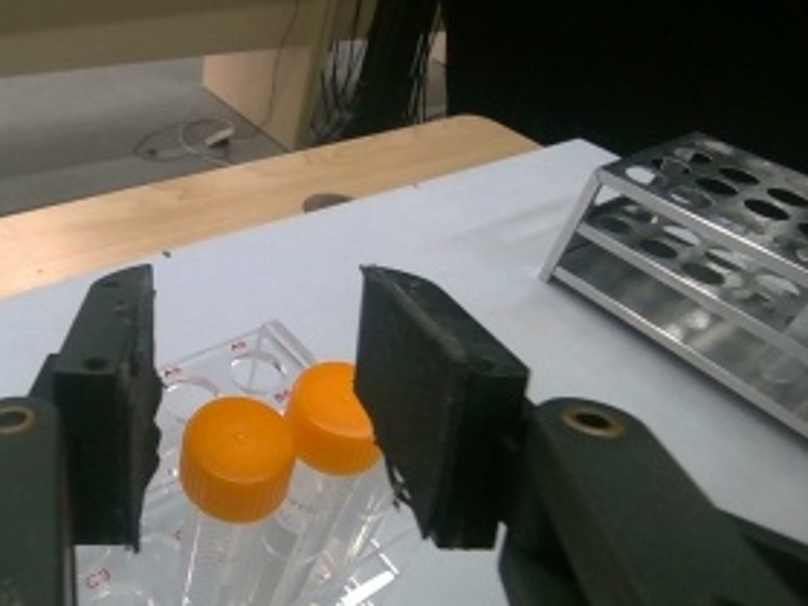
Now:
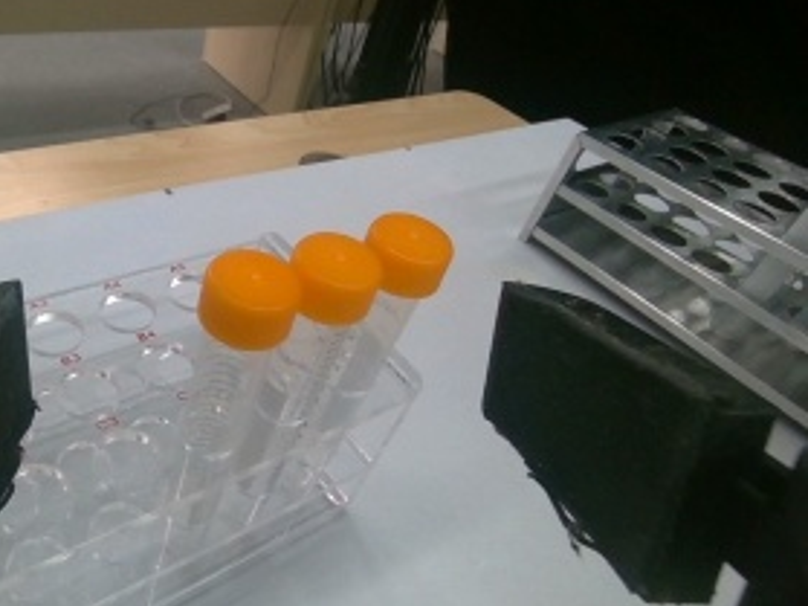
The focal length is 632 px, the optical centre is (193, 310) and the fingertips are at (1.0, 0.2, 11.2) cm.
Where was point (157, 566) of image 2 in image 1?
out of view
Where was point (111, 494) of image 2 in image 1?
out of view
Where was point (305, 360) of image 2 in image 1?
[314, 505]
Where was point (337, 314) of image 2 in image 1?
[343, 464]
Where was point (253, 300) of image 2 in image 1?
[237, 469]
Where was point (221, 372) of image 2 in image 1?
[214, 537]
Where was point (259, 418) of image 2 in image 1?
[270, 558]
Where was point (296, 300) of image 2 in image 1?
[294, 460]
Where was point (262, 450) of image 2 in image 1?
[275, 587]
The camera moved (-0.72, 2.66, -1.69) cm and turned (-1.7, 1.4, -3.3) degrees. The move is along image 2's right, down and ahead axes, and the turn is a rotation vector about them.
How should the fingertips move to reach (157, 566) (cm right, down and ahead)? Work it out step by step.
Same point in image 1: out of view, so can't triangulate
Estimated depth ≈ 18.8 cm
Right of the camera = (x − centre x) × depth / focal length = (157 − 193) × 18.8 / 632 = -1.1 cm
Down from the camera = (y − centre y) × depth / focal length = (566 − 310) × 18.8 / 632 = 7.6 cm
Offset = (right, down, depth) − fingertips = (-1.1, 7.6, 18.8) − (1.0, 0.2, 11.2) = (-2.1, 7.4, 7.6) cm
If I closed now, would that point be between the fingertips? no
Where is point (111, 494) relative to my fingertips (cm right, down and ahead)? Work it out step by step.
Same point in image 1: out of view, so can't triangulate
Estimated depth ≈ 14.8 cm
Right of the camera = (x − centre x) × depth / focal length = (111 − 193) × 14.8 / 632 = -1.9 cm
Down from the camera = (y − centre y) × depth / focal length = (494 − 310) × 14.8 / 632 = 4.3 cm
Offset = (right, down, depth) − fingertips = (-1.9, 4.3, 14.8) − (1.0, 0.2, 11.2) = (-2.9, 4.1, 3.6) cm
If I closed now, would that point be between the fingertips? no
